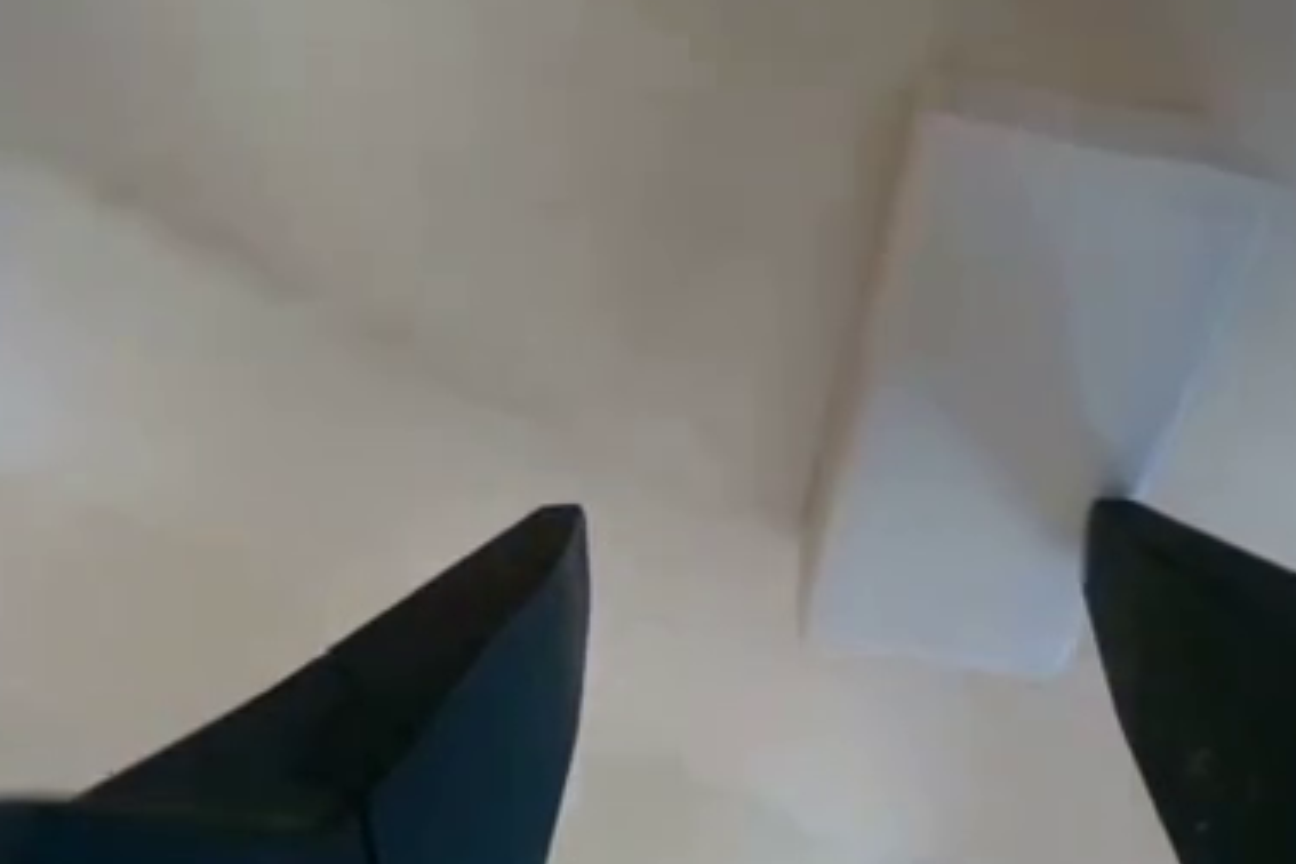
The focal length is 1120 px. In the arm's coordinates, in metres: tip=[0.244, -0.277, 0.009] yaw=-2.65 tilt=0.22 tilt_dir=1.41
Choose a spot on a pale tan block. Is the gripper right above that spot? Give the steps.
Pale tan block: pixel (1023, 413)
Going straight down, the gripper lands at: (858, 453)
Gap right in the picture ≈ 0.017 m
Gap up in the picture ≈ 0.007 m
Picture right, in the arm's axes = (cos(yaw), sin(yaw)) = (cos(-2.65), sin(-2.65)) = (-0.882, -0.472)
Picture up, in the arm's axes = (-sin(yaw), cos(yaw)) = (0.472, -0.882)
Move = gap right × picture right + gap up × picture up = 0.017 × (-0.882, -0.472) + 0.007 × (0.472, -0.882) = (-0.012, -0.014) m
New position = tip + move = (0.244, -0.277) + (-0.012, -0.014) = (0.232, -0.291) m
Distance to move = √((-0.012)² + (-0.014)²) = 0.018 m
Lined up (within 0.02 m)? 0.018 < 0.02, so yes
